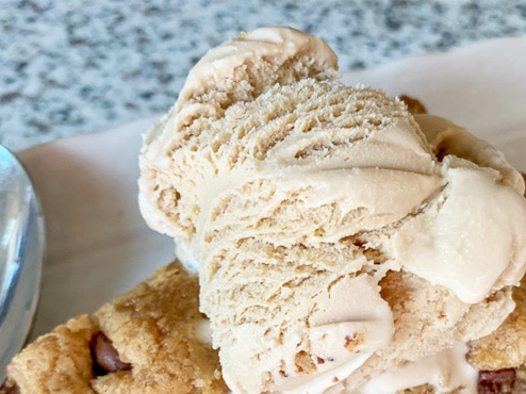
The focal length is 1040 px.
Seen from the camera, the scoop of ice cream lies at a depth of 15.9 cm.
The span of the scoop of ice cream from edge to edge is 6.0 cm.
